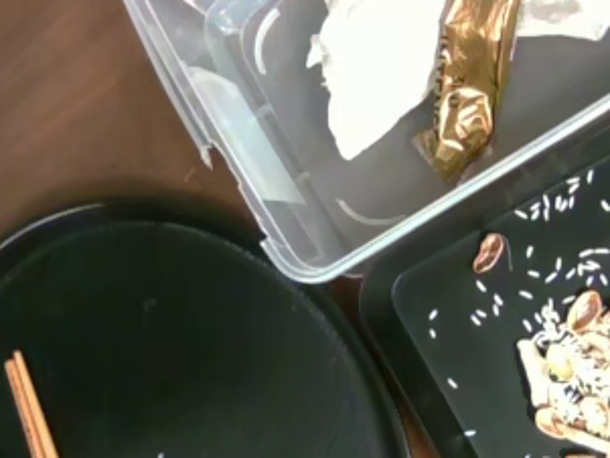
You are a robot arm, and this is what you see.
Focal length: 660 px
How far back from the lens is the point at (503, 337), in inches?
about 13.7 in
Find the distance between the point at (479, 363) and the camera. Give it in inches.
about 13.8 in
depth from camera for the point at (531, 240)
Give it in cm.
about 34.6 cm
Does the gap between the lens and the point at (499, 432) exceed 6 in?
yes
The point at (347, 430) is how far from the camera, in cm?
about 36.9 cm
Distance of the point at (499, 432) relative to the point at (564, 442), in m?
about 0.032 m
